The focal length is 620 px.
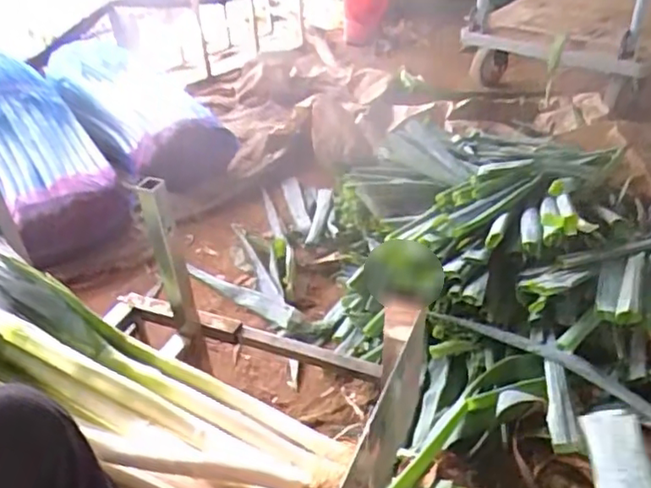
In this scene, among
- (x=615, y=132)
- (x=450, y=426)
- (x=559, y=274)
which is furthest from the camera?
(x=615, y=132)

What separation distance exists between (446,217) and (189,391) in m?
0.544

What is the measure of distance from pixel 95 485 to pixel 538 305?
65.6cm

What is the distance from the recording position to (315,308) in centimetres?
115.8

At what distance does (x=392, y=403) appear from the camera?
2.549ft

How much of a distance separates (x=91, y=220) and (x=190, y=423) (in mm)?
896

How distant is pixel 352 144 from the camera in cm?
134.7

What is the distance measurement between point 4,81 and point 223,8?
3.633 feet

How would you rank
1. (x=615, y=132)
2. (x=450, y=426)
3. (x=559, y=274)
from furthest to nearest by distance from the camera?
1. (x=615, y=132)
2. (x=559, y=274)
3. (x=450, y=426)

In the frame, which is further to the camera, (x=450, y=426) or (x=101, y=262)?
(x=101, y=262)

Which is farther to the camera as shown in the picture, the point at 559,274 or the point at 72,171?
the point at 72,171

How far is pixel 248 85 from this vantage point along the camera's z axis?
1.923 metres

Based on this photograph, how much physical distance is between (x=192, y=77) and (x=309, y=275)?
1.487 metres

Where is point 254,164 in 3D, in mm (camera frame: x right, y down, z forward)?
(-179, -200, 1548)

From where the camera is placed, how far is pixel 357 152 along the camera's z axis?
1341mm

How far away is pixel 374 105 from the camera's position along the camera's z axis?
1802mm

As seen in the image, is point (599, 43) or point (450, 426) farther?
point (599, 43)

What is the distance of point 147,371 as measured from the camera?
2.497ft

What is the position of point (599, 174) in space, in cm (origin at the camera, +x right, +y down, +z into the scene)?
(50.1, -12.8, 113.2)

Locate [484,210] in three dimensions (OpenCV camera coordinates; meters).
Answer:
(0.271, -0.057, 1.051)

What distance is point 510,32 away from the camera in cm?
166.0

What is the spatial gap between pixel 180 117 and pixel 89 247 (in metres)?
0.421

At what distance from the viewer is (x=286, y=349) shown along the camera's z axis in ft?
2.735
